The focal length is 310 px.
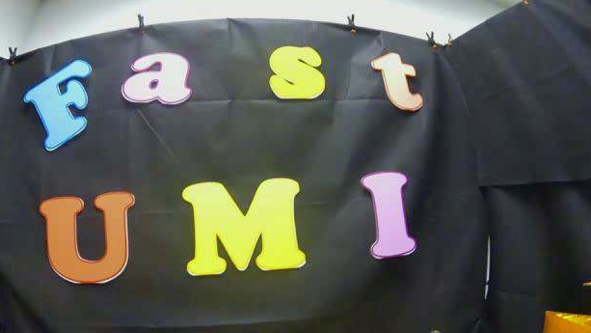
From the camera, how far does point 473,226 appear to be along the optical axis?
917 mm

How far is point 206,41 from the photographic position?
0.958 m

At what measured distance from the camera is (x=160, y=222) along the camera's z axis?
766 mm

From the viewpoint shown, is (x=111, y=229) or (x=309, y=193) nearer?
(x=111, y=229)

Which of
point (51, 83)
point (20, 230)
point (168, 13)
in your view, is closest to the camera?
point (20, 230)

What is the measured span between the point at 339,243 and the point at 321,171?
0.245 metres

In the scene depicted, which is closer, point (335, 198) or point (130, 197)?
point (130, 197)

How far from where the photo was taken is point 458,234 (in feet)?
2.971

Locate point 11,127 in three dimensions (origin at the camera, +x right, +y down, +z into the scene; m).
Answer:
(-0.895, -0.224, 0.691)

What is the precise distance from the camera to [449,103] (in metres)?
1.071

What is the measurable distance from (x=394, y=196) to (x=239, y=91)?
0.596 meters

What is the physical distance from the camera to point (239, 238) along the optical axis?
809 millimetres

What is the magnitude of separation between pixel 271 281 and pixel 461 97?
1058mm

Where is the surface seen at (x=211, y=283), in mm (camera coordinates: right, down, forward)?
(-224, 354, 753)

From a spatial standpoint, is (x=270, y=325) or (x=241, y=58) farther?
(x=241, y=58)

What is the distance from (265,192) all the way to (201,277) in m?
0.323

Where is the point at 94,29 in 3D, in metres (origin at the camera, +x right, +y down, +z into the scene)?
(-0.709, -0.670, 0.909)

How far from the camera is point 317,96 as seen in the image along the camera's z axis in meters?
0.988

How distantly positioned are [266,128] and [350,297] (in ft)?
2.026

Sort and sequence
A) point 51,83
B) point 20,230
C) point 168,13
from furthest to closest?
point 168,13
point 51,83
point 20,230

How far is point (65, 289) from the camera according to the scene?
0.618 meters

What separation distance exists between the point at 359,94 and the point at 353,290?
709 mm

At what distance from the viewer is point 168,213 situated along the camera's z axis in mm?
780
